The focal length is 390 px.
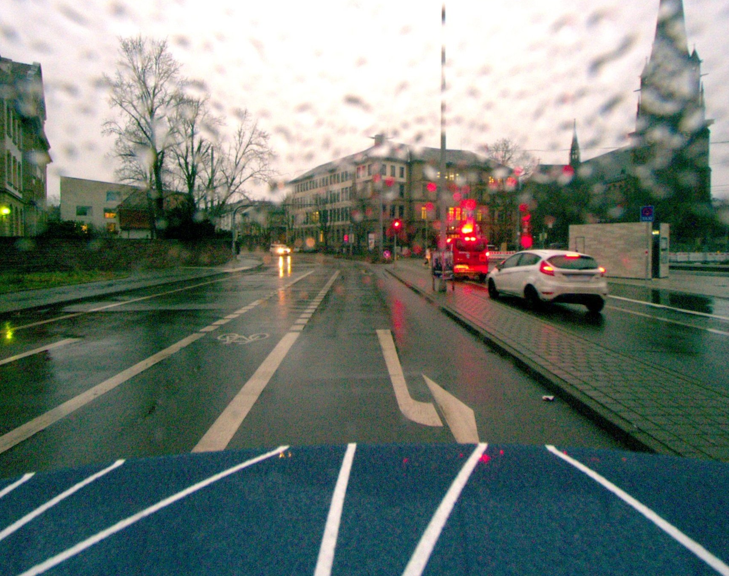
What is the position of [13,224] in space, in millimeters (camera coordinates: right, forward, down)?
(-31772, 33622, -5735)

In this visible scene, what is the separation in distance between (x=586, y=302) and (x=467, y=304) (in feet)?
8.77

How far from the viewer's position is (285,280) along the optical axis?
20246mm

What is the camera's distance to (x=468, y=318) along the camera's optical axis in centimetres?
830

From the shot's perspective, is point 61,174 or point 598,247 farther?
point 61,174

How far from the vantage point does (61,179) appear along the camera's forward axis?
71345 mm

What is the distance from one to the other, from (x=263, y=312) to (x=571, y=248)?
18.1 meters

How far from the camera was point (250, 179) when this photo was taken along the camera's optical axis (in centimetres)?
3642

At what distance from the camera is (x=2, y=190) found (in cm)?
2974

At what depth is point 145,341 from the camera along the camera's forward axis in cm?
737

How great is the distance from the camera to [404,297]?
12.6 meters

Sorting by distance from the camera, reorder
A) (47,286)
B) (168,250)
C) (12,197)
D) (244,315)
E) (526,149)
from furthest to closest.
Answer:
(526,149) → (12,197) → (168,250) → (47,286) → (244,315)

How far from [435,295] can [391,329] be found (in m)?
4.54

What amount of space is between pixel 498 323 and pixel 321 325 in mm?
3670

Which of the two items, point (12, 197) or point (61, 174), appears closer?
point (12, 197)

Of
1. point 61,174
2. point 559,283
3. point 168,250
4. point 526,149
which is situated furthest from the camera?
point 61,174

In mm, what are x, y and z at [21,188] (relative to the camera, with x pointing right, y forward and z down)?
(-35207, 37806, -10171)

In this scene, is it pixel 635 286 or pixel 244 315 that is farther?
pixel 635 286

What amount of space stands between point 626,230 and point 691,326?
1259 centimetres

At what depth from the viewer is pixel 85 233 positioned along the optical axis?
81.9 feet

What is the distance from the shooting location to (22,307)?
1113 cm

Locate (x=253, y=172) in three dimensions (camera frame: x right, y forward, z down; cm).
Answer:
(-1042, 3518, -1089)

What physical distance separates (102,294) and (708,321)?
18.3 metres
